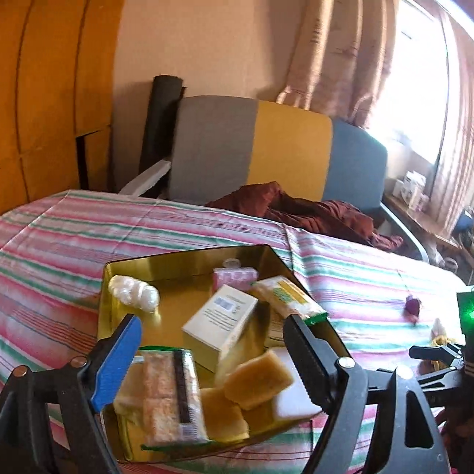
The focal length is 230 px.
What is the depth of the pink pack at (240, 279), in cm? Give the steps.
Actual size ≈ 6.8 cm
Edge pixels: (213, 280), (257, 279)
Size in pixels = √((257 − 213)² + (280 − 279)²) = 44 px
Depth = focal length × actual size ÷ size in pixels = 230 × 6.8 ÷ 44 = 35.5 cm
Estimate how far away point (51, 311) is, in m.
0.28
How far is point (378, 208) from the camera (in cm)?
93.7
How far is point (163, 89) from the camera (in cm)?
91.0
